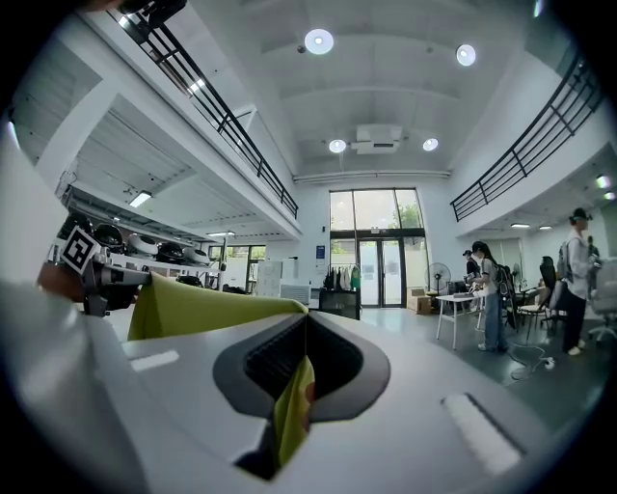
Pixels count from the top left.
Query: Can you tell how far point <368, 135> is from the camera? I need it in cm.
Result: Measured from the camera, point <368, 135> is 360.1 cm away.
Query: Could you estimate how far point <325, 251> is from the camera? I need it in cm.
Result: Measured from the camera, point <325, 251> is 476.9 cm away.
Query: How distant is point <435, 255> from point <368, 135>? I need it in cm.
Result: The distance of point <368, 135> from point <435, 255> is about 426.4 cm.
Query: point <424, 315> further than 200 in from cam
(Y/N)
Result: N.
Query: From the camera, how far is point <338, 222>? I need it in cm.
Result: From the lens, point <338, 222> is about 510.9 cm away.
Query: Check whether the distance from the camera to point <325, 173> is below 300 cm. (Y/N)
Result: N.
